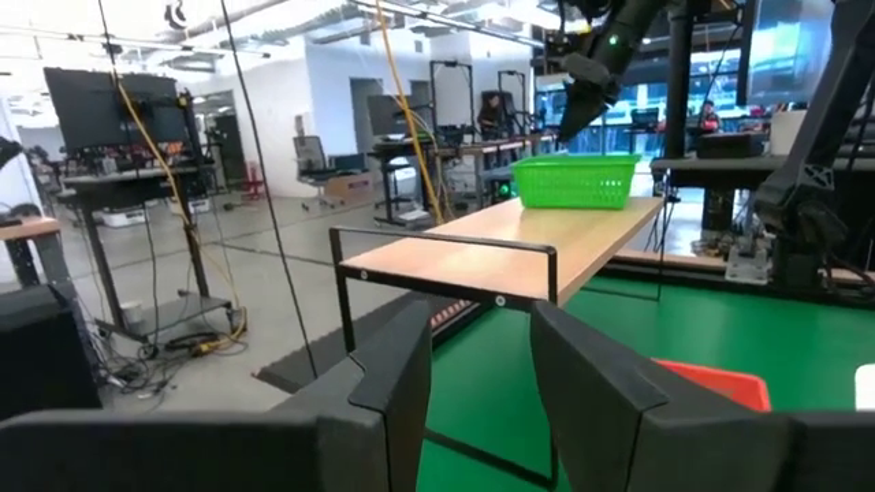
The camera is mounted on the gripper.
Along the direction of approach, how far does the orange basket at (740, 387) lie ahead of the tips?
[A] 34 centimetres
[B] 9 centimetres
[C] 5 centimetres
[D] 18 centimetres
D
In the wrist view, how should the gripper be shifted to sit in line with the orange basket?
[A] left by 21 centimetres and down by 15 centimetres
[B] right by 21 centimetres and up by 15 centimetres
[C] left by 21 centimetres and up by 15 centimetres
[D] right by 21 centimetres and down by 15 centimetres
D
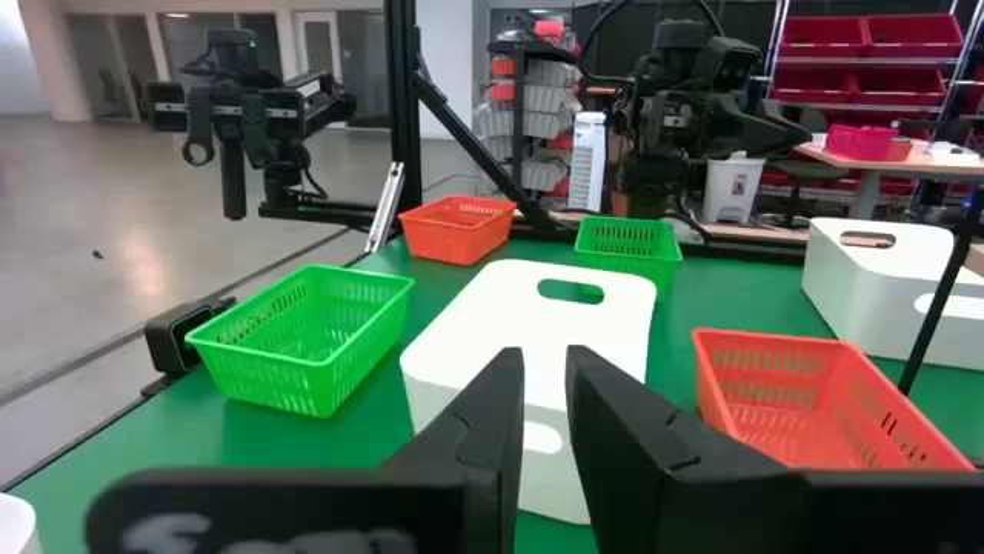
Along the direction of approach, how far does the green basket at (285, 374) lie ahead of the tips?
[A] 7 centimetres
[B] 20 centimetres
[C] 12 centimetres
B
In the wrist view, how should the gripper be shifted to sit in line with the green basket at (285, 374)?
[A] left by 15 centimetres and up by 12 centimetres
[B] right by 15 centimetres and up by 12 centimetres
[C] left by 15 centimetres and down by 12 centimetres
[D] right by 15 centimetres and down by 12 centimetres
C
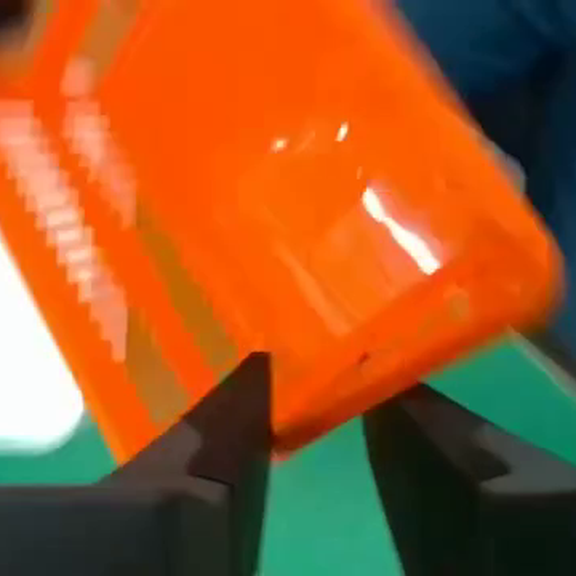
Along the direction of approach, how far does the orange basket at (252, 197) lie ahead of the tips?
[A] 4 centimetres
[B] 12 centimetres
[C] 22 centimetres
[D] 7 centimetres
D
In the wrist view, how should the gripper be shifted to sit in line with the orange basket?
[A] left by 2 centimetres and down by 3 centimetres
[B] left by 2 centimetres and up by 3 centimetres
B
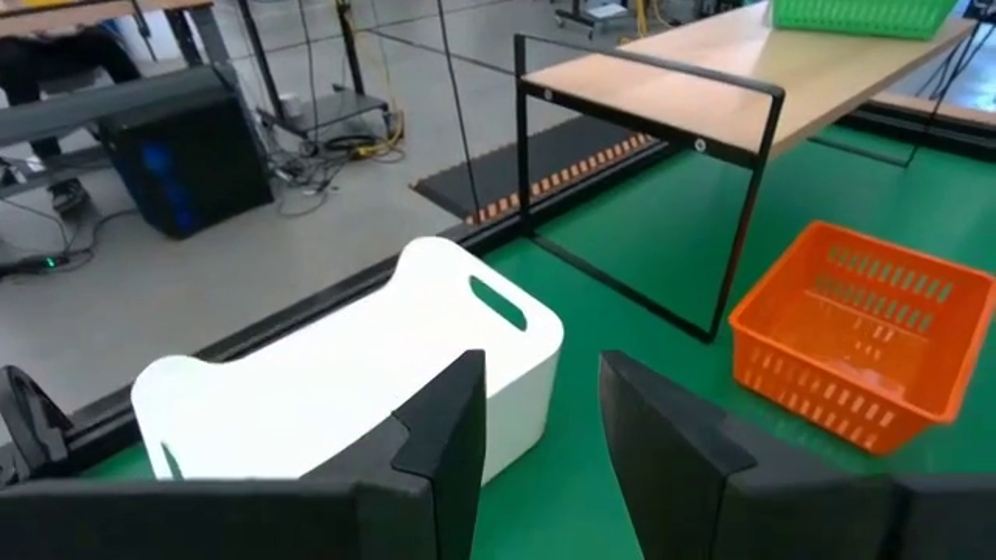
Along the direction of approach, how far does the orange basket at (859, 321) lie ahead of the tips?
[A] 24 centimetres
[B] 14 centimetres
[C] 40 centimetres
A
